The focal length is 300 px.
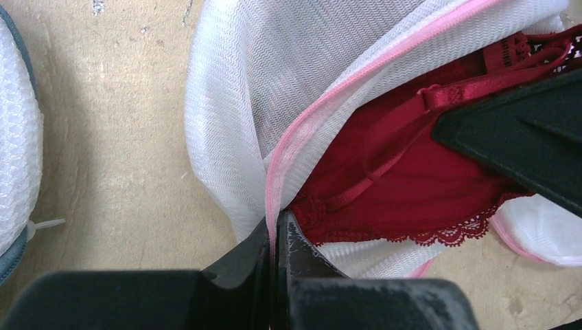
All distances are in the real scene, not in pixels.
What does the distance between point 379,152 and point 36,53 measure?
16.4 centimetres

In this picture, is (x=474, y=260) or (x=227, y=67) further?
(x=474, y=260)

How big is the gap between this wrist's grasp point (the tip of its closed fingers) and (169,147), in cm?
6.6

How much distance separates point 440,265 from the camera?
0.633ft

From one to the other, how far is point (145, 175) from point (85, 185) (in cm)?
2.6

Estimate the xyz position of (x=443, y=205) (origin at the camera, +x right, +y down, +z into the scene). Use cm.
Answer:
(7.1, 1.8, 14.1)

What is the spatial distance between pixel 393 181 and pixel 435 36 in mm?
64

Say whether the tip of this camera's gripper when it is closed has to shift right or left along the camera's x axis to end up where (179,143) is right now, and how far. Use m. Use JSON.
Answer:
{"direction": "left", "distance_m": 0.051}

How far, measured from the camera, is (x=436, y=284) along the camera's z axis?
34 millimetres

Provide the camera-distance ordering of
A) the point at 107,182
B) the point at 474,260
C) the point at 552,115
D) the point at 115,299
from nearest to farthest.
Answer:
the point at 115,299, the point at 552,115, the point at 107,182, the point at 474,260

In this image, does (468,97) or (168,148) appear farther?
(168,148)

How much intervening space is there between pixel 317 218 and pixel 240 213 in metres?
0.036

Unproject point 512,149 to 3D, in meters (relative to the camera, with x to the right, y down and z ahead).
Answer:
(0.092, -0.008, 0.123)

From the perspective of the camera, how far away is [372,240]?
0.149 m

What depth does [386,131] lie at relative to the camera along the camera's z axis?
5.18 inches

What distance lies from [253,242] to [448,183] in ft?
0.316

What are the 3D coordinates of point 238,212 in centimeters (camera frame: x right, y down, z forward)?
(-2.7, 2.1, 13.8)

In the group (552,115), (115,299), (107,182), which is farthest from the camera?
(107,182)

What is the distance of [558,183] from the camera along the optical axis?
115 millimetres

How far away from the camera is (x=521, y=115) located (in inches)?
4.72

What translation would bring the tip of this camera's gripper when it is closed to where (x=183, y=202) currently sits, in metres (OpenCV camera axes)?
(-0.049, -0.008, 0.000)

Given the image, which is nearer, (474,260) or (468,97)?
(468,97)

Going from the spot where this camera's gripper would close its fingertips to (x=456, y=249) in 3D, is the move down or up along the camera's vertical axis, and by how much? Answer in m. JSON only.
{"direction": "down", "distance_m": 0.030}

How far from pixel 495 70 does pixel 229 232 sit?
0.143 metres

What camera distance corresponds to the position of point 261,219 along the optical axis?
0.449ft

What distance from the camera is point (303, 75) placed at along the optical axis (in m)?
0.127

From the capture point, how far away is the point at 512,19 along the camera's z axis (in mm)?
110
